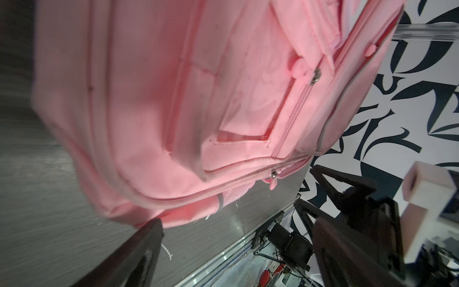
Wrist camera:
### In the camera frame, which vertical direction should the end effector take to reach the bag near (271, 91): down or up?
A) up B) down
A

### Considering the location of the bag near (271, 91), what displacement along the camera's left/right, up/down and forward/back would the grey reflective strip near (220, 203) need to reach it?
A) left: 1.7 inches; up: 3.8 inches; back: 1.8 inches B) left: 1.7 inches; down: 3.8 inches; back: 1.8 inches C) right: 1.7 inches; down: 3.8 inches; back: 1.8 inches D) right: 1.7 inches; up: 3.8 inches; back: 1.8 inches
D

